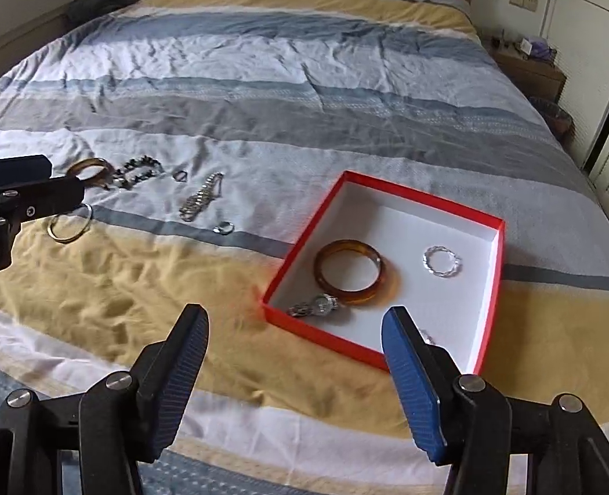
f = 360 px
1. Find the red box and give the pixel.
(496, 266)
2. 300 millimetres: is the surface at (111, 133) farther than that from the camera?
Yes.
